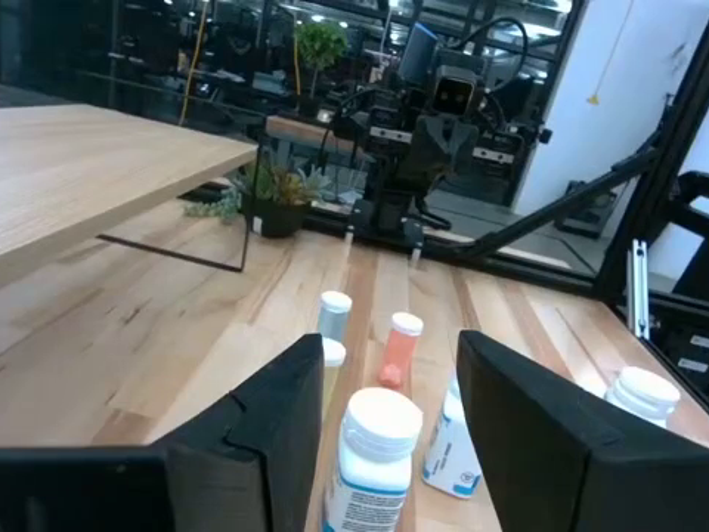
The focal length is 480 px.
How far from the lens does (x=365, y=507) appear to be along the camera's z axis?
237 mm

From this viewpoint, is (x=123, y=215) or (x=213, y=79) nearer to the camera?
(x=123, y=215)

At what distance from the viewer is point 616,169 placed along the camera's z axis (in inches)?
27.67

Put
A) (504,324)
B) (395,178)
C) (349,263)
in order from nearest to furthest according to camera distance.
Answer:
(504,324) < (349,263) < (395,178)

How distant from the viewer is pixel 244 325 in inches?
17.59

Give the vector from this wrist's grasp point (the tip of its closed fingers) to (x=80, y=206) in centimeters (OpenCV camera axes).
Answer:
(-14.7, -5.0, 12.9)

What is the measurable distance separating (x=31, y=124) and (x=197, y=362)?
0.754 feet

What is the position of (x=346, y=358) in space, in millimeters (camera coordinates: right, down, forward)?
(-8, 84, 437)

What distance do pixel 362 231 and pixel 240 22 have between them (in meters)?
3.352

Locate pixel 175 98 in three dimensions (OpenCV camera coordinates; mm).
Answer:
(-1416, -1320, 3742)

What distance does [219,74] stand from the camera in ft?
11.899

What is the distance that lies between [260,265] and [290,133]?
1551mm

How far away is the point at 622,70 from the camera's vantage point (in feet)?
13.514

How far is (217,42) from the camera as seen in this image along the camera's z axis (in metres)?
3.541

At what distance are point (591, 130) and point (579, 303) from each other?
13.760ft

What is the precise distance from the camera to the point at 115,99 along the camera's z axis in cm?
383.3

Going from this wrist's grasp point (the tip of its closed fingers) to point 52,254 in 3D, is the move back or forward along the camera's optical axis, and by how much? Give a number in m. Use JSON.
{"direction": "forward", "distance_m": 0.094}

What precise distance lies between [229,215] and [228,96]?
3.307 m

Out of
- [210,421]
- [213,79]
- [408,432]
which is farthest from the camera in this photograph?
[213,79]

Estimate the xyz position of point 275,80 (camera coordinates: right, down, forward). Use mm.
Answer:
(-596, -1390, 3587)

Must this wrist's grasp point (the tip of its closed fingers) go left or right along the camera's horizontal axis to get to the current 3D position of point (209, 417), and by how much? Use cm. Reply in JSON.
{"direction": "left", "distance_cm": 2.8}

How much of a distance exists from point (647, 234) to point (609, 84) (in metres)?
4.150

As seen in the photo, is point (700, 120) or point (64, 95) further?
point (64, 95)

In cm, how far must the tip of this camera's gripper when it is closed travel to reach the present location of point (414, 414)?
14.3

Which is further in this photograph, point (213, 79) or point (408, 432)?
point (213, 79)

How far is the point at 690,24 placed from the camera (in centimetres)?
394.6

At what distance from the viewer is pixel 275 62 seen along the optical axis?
355.2 centimetres
